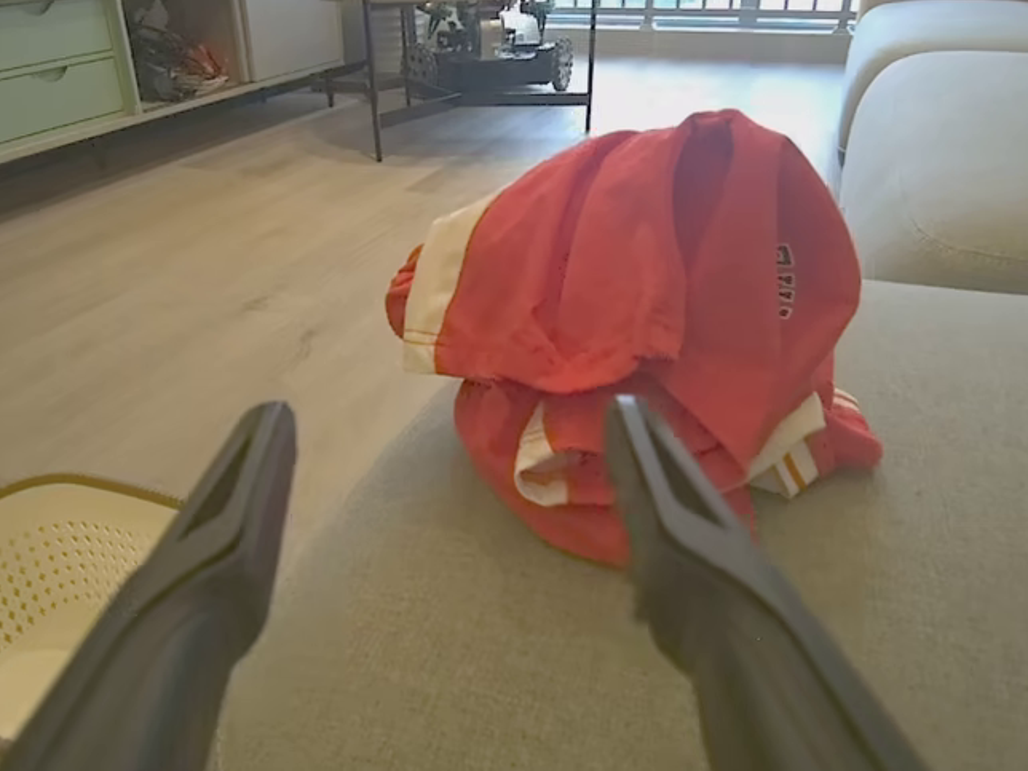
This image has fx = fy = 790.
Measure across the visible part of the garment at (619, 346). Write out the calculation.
True size: about 17.0 cm
Opposite edges: (456, 411), (856, 253)
Size in pixels = sqrt((856 - 456)^2 + (411 - 253)^2) = 430 px
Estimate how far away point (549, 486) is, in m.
0.289
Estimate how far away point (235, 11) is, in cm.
238.4
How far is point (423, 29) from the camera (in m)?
2.968
